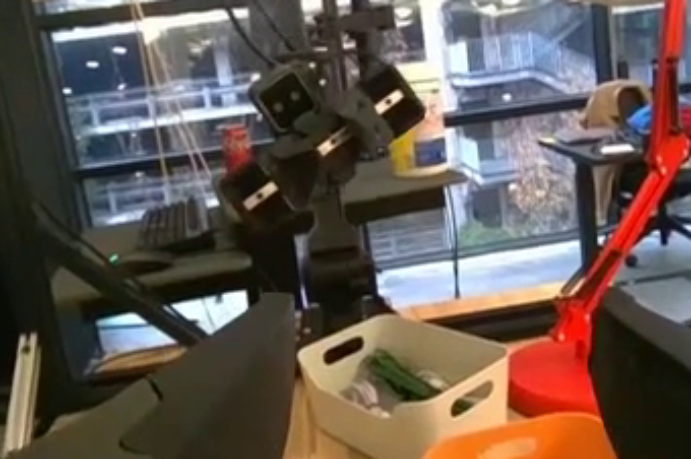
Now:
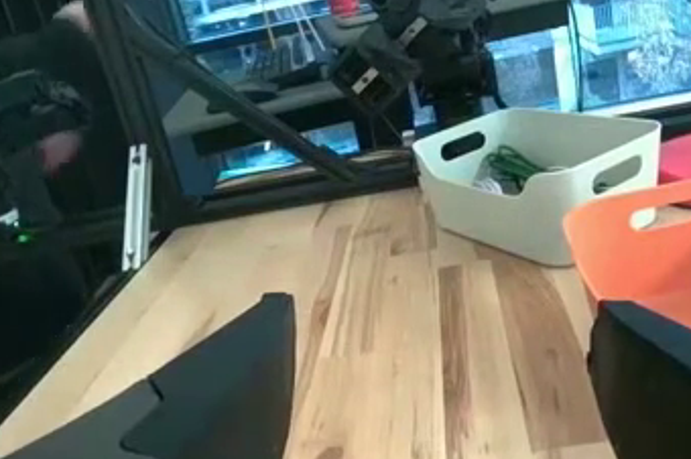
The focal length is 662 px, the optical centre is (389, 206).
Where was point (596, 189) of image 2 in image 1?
[454, 412]
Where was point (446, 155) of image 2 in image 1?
[327, 359]
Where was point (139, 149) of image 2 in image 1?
[29, 337]
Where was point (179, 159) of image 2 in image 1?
[68, 343]
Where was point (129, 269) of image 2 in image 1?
out of view
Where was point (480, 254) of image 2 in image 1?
out of view
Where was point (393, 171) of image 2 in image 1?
hidden
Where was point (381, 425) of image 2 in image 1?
out of view
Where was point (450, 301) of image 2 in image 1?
out of view
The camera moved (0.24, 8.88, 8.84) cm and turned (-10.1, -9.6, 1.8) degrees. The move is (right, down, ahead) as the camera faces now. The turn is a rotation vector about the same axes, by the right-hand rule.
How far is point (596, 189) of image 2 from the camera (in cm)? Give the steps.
Same point in image 1: (454, 412)
Lens distortion: small
With the camera's turn undone = (454, 412) rotated by (10.1, 9.6, -1.8) degrees = (569, 290)
Parallax in y = 290 - 189 = 101 px
Pixels from centre = 290 - 206 = 84 px
Depth = (focal length × move down - pixels from centre × move ahead) / parallax = (662 × 8.88 - 84 × 8.84) / 101 = (5878.56 - 742.56) / 101 = 5136 / 101 = 50.9 cm
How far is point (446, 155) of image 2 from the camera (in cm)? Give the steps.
Same point in image 1: (327, 359)
Lens distortion: small
With the camera's turn undone = (327, 359) rotated by (10.1, 9.6, -1.8) degrees = (442, 239)
Parallax in y = 239 - 155 = 84 px
Pixels from centre = 239 - 206 = 33 px
Depth = (focal length × move down - pixels from centre × move ahead) / parallax = (662 × 8.88 - 33 × 8.84) / 84 = (5878.56 - 291.72) / 84 = 5586.84 / 84 = 66.5 cm
